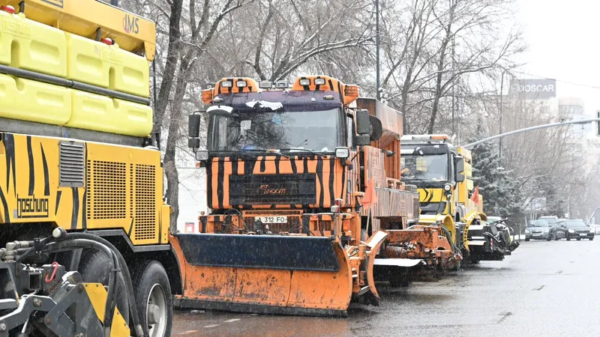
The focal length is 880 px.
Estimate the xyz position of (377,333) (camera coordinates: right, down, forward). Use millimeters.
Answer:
(925, 1971, 10516)

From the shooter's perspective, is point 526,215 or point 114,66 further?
point 526,215

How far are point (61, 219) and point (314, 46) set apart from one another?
20.1m

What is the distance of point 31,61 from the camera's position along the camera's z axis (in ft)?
21.0

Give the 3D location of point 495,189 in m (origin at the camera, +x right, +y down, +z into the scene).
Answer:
(12.07, 1.32, 54.50)

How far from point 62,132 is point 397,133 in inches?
433

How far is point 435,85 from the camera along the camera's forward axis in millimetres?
40188

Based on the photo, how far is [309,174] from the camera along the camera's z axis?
42.9ft

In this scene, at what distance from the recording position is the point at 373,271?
15.6 metres

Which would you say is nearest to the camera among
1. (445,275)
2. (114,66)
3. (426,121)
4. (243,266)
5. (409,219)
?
(114,66)

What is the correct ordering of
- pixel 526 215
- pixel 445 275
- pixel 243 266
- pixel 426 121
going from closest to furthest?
pixel 243 266 < pixel 445 275 < pixel 426 121 < pixel 526 215

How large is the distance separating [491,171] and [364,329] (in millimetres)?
44913

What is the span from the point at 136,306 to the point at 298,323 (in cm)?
421

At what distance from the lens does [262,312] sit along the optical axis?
12.5m

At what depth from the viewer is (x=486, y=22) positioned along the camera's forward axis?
37.3 metres

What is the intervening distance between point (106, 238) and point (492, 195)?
49.3 meters

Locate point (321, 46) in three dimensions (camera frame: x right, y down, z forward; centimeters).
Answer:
(60, -342, 2477)

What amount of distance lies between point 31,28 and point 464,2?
110ft

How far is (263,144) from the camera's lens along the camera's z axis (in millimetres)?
13297

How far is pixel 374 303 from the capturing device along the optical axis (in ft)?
41.6

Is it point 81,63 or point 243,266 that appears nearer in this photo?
point 81,63

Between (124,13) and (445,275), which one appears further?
(445,275)

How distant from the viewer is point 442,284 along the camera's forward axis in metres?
18.2
